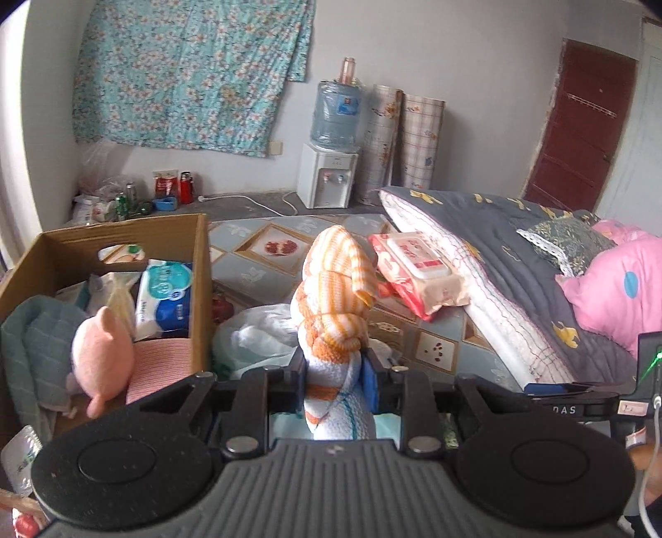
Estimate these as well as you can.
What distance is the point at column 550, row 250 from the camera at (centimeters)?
Somewhere near 66.6 cm.
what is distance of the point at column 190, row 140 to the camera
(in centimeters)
Roughly 153.5 cm from the viewpoint.
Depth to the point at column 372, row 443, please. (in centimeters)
Roughly 6.2 cm from the viewpoint.
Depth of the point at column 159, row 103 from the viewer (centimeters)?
Roughly 131.5 cm from the viewpoint.
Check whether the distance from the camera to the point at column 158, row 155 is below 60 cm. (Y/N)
N.
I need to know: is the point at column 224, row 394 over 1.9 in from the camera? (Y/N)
Y.
